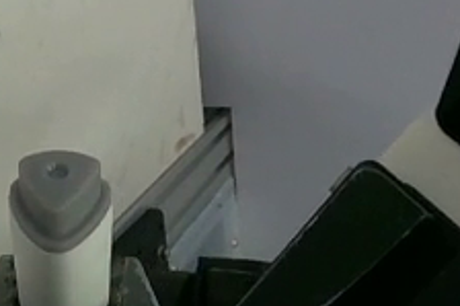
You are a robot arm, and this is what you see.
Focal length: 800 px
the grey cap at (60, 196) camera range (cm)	10
